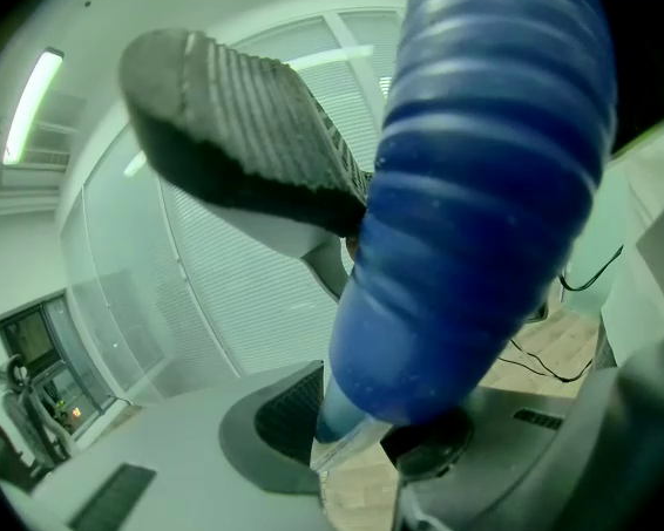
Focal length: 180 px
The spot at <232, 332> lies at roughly 0.905 m from the camera.
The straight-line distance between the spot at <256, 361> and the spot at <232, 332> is 0.227 m.
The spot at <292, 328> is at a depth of 0.889 m.
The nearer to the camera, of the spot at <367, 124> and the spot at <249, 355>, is the spot at <367, 124>.
